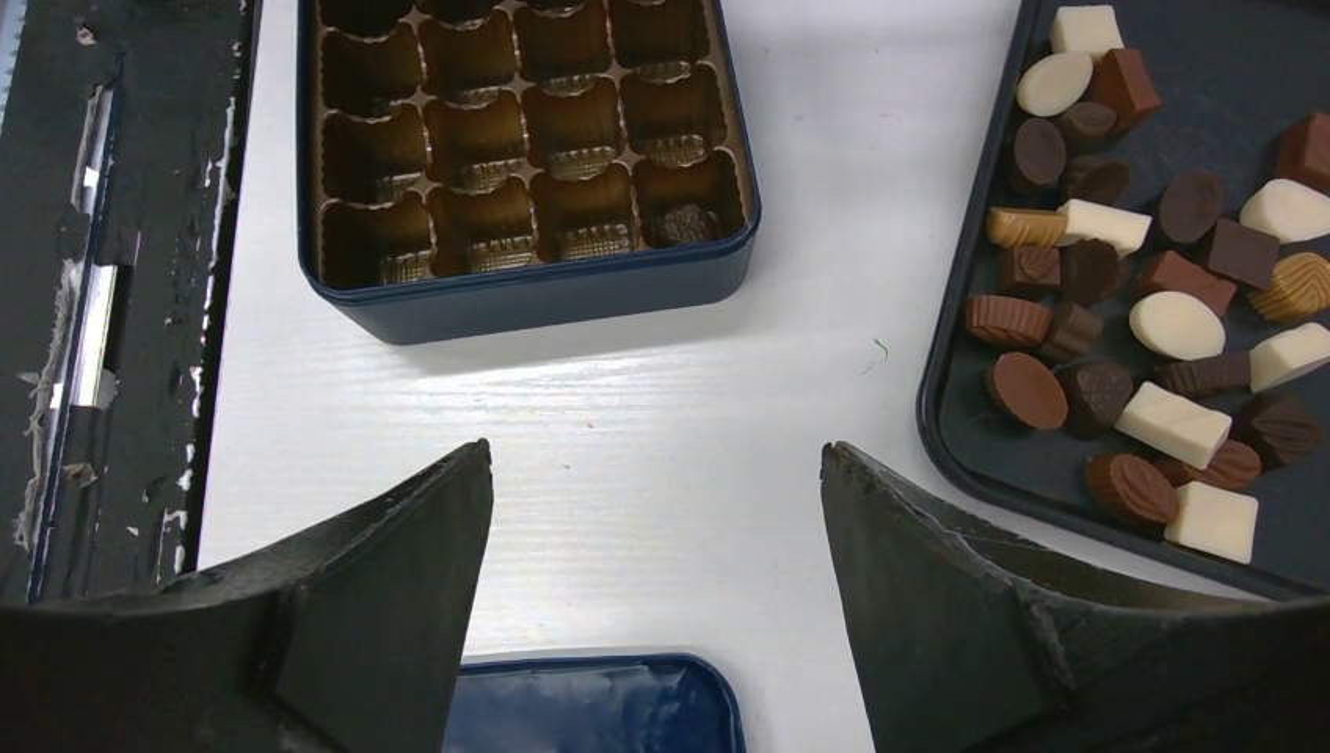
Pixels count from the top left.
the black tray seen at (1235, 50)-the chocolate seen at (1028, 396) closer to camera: The chocolate.
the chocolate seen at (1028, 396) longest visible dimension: 37 mm.
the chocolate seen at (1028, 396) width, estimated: 26 mm.
